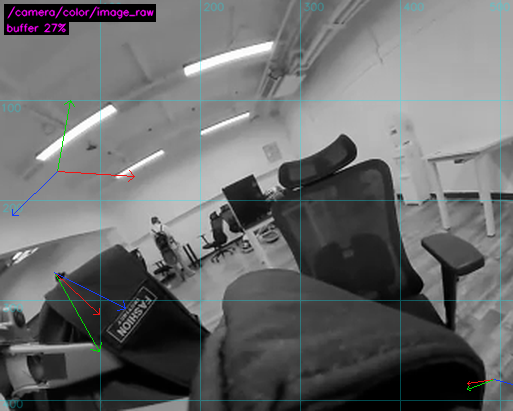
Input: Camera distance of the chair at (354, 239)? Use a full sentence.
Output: The distance from the camera to the chair at (354, 239) is 2.7 feet.
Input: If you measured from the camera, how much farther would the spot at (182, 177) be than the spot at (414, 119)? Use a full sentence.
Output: The depth of the spot at (182, 177) minus the depth of the spot at (414, 119) comes out to 11.0 feet.
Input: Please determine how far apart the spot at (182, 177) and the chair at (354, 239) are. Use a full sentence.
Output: The 3D distance between the spot at (182, 177) and the chair at (354, 239) comes to 18.6 feet.
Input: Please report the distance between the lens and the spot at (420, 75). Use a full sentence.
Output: The camera sees the spot at (420, 75) at a depth of 7.4 feet.
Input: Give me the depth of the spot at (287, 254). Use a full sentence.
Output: The camera depth at the spot at (287, 254) is 11.2 feet.
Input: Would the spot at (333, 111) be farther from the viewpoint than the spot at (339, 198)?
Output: yes
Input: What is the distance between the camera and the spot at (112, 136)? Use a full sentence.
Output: The camera is separated from the spot at (112, 136) by 15.1 feet.
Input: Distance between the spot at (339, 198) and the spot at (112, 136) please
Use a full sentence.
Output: As the crow flies, the spot at (339, 198) to the spot at (112, 136) is 17.1 feet.
